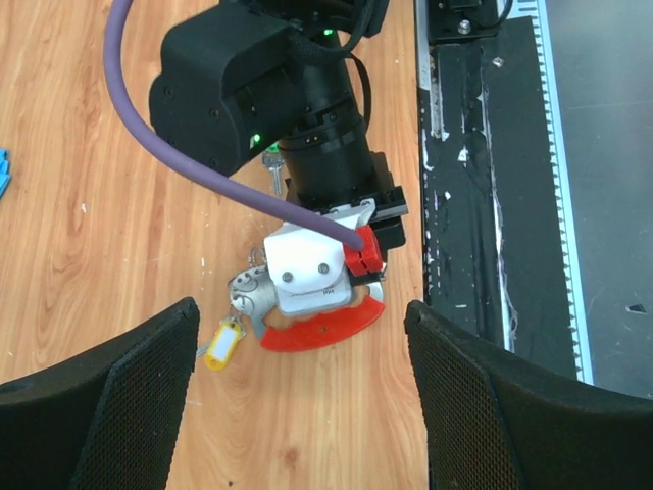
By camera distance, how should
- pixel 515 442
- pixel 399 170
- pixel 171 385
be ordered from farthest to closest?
pixel 399 170
pixel 171 385
pixel 515 442

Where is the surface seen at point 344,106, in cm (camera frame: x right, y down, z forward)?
(1.0, -8.2, 26.4)

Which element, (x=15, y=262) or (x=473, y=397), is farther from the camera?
(x=15, y=262)

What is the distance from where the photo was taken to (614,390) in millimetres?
368

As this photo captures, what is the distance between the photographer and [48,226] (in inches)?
17.98

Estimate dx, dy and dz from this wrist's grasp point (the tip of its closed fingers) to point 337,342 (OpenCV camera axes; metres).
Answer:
(0.019, 0.068, 0.251)

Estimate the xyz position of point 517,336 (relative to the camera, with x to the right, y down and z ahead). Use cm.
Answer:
(16.3, 7.8, 38.4)

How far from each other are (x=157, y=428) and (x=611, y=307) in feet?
1.30

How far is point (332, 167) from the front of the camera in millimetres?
275

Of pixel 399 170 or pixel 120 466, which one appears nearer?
pixel 120 466

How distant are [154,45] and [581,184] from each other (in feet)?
1.57

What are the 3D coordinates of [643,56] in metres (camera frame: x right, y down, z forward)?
(0.305, -0.182, 0.442)

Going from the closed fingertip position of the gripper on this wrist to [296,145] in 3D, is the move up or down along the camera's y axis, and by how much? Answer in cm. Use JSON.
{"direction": "up", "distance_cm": 8.1}

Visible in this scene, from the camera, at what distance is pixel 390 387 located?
38.6cm

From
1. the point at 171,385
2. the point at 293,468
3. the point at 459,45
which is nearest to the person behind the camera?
the point at 171,385

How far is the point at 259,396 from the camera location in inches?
15.46

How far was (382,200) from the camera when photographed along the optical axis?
0.28 metres

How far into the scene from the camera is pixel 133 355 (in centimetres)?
9.3

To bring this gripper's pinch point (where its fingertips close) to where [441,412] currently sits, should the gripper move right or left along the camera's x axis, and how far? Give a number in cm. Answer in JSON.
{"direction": "right", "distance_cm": 3.8}

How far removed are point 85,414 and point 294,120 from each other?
19.2 centimetres

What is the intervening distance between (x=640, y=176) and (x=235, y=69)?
1.287ft

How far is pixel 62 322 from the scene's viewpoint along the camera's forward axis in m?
0.43

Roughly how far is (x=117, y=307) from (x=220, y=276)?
0.361 ft

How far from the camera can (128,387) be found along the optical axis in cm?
8.9

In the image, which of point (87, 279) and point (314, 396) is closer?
point (314, 396)

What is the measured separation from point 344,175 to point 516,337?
0.22m

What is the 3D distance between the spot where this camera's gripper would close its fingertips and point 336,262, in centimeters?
8.7
